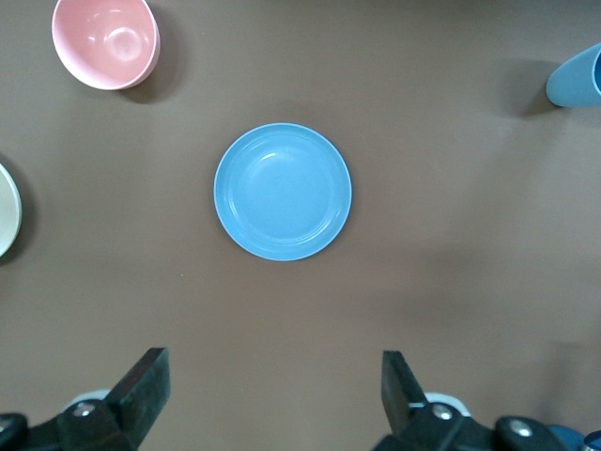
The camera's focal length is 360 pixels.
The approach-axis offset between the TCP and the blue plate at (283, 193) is 0.39 metres.
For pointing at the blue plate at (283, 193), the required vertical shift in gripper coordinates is up.
